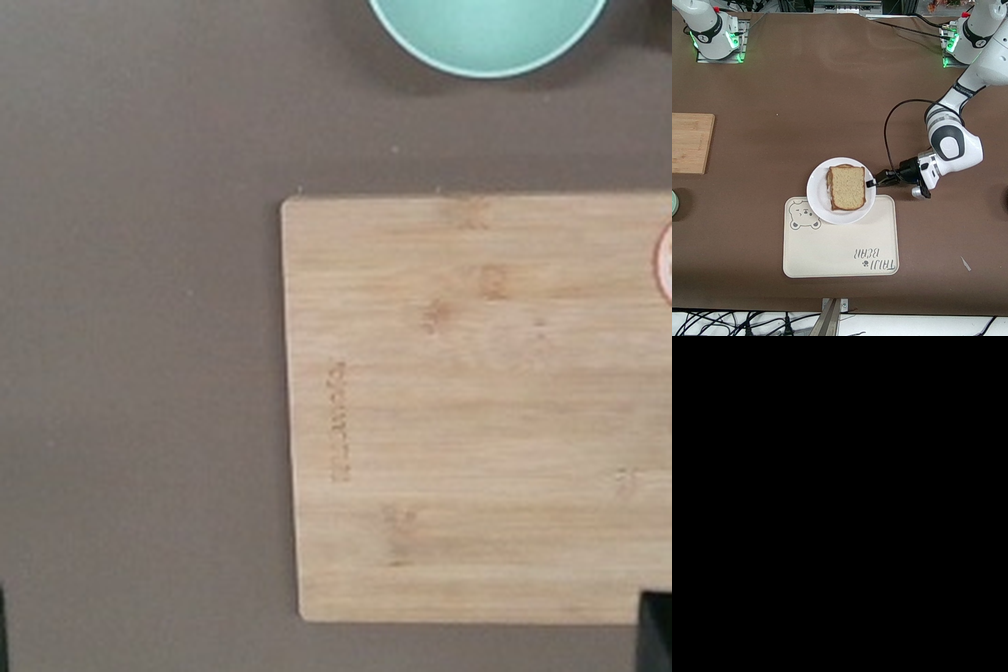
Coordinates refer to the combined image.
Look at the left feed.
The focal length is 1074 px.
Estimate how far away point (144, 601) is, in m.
0.617
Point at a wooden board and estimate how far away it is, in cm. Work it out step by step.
Location: (601, 402)
Edge pixels: (604, 195), (604, 623)
Apparent span = 623 - 195 = 428 px
Real span ~ 23.8 cm
Distance from the camera = focal length * real span / apparent span = 1074 * 23.8 / 428 = 59.7 cm
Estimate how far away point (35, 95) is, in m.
0.574
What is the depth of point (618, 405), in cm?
56.7
